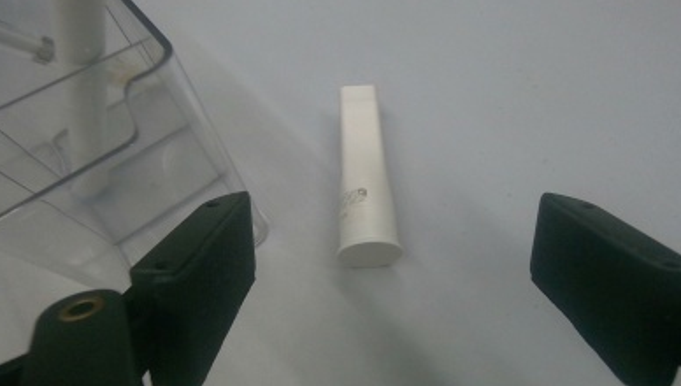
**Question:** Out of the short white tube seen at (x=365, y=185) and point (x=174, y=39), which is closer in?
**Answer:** The short white tube seen at (x=365, y=185).

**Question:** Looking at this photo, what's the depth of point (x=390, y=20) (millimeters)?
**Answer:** 246 mm.

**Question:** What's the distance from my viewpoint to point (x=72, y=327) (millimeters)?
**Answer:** 56 mm.

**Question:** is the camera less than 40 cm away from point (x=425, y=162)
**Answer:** Yes.

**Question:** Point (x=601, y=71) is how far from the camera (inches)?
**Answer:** 8.5 in.

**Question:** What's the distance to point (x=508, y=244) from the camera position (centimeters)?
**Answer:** 16.7 cm.

